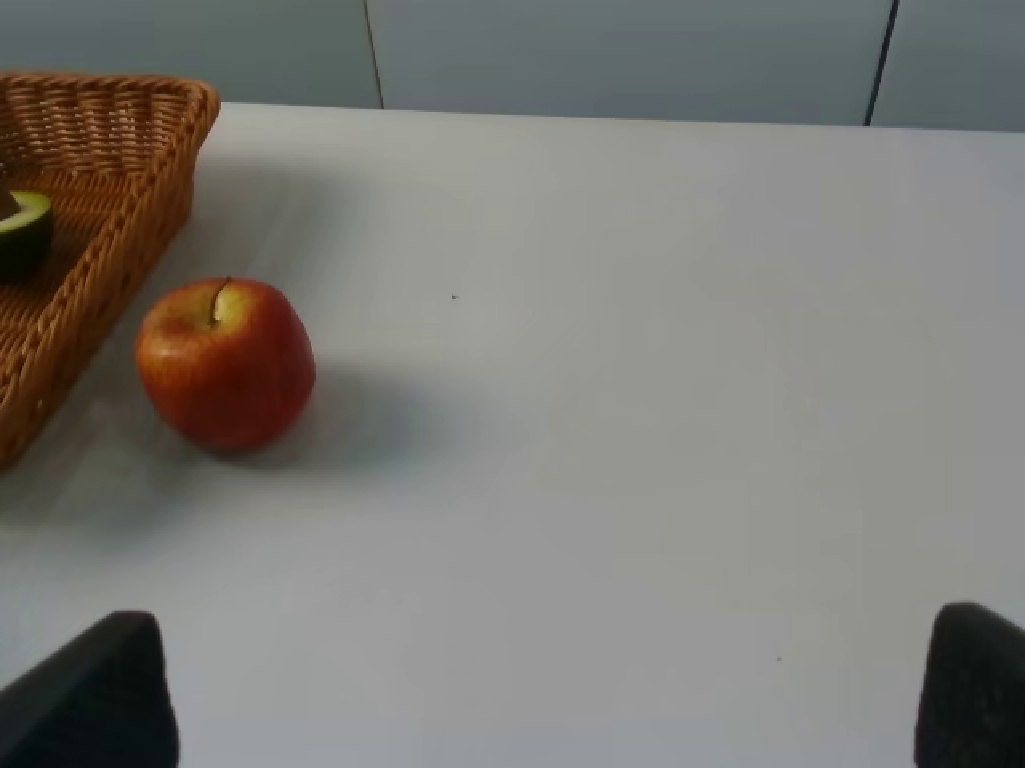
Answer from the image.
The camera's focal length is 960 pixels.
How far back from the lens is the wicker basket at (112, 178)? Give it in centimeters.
61.5
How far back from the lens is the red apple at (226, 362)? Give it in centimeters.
43.2
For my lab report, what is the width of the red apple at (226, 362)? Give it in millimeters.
77
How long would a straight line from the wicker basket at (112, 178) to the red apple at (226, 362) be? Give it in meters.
0.253
